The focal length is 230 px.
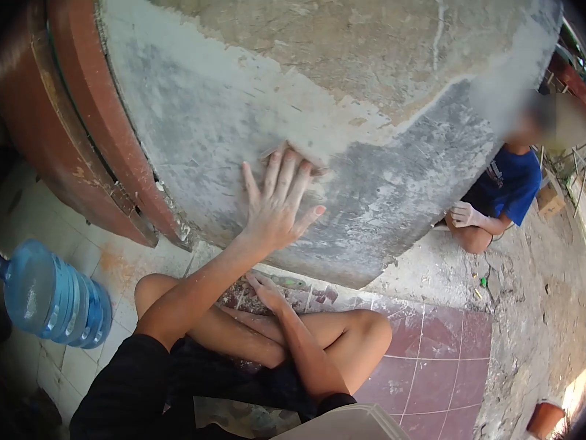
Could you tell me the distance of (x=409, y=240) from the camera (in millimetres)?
368

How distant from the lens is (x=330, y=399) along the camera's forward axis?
32.5cm

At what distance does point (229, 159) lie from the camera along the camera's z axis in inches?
13.56

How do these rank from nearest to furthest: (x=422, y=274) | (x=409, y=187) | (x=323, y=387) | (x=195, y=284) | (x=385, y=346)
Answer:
(x=409, y=187) < (x=195, y=284) < (x=323, y=387) < (x=385, y=346) < (x=422, y=274)

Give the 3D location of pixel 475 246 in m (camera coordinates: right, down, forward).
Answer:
(0.648, 0.093, 0.603)

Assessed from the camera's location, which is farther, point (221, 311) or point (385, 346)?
point (221, 311)

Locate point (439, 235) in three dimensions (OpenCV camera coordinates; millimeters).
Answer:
(641, 68, 833)

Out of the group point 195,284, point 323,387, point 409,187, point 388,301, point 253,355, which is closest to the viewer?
point 409,187

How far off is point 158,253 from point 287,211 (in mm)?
594

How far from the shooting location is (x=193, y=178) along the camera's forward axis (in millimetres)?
415

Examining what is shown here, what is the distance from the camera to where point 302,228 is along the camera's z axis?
0.35 metres

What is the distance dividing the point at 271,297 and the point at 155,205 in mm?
355

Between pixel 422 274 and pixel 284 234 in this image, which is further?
pixel 422 274

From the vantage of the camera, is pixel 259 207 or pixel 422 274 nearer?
pixel 259 207

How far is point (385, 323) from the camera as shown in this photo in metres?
0.45

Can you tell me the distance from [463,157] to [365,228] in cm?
21.6

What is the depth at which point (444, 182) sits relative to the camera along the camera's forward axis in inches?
9.61

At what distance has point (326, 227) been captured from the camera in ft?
1.38

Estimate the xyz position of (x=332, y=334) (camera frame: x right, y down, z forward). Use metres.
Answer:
(0.086, 0.252, 0.445)

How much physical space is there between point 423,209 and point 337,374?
0.36 m

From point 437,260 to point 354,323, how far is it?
55.0 centimetres

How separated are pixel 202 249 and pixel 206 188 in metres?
0.34

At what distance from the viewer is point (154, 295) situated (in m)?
0.41
